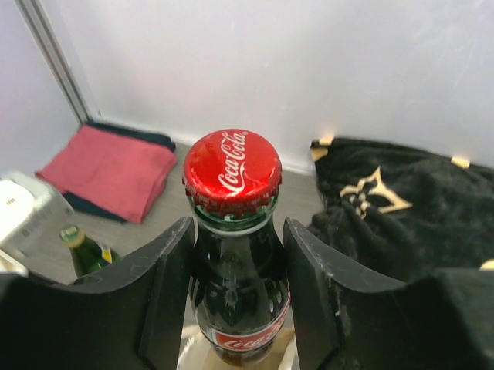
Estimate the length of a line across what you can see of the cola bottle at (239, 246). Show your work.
Physical size ≈ 3.9 cm
Opposite edges: (195, 249), (281, 244)
Size in the image = √((281 − 195)² + (249 − 244)²) = 86 px
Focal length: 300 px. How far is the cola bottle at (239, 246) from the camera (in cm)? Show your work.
Distance = focal length × physical size / size in the image = 300 × 3.9 / 86 = 13.6 cm
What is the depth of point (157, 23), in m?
0.567
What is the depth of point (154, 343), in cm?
8.3
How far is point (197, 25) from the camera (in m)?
0.548
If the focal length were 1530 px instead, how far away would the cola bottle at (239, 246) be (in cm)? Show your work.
Distance = focal length × physical size / size in the image = 1530 × 3.9 / 86 = 69.4 cm
